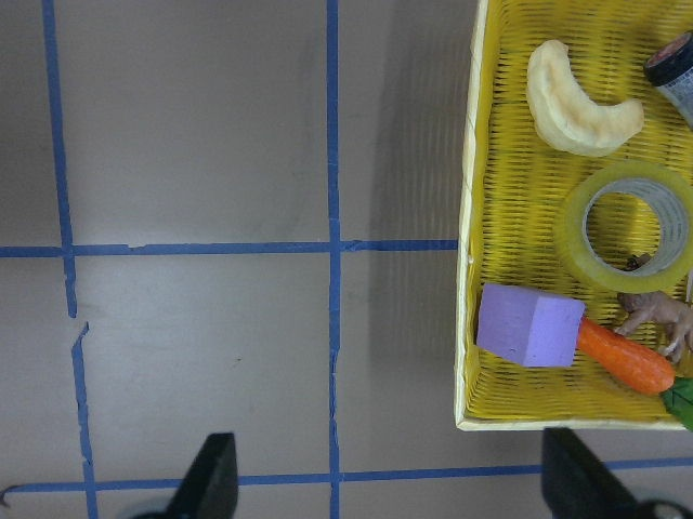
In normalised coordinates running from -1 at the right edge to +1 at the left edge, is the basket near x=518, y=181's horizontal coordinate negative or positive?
negative

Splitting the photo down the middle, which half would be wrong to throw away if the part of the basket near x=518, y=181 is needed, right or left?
right

